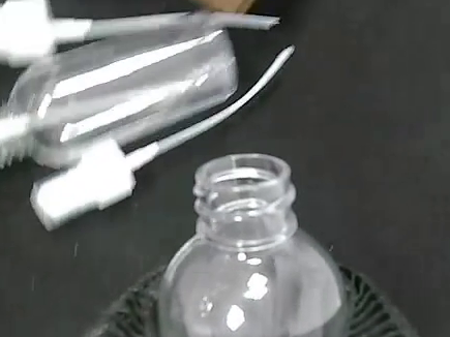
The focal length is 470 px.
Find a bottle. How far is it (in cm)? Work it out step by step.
Position in the image: (122, 88)
Opposite edges: (68, 51), (97, 142)
Size in the image = √((97 - 68)² + (142 - 51)²) = 96 px
Real size ≈ 4.5 cm
Distance = focal length · real size / size in the image = 470 · 4.5 / 96 = 22.0 cm
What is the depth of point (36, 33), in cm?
21.9
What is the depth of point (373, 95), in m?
0.289
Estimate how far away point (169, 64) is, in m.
0.228
